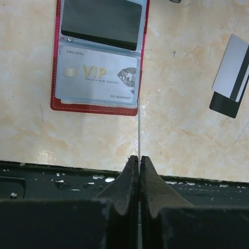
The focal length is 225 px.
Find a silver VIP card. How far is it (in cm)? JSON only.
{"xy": [99, 78], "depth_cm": 25.8}
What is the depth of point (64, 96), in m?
0.248
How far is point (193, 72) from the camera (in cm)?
31.1
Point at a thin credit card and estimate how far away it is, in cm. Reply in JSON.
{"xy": [138, 132], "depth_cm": 29.1}
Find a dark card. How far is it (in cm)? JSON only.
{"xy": [102, 21], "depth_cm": 24.7}
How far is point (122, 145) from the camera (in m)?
0.292
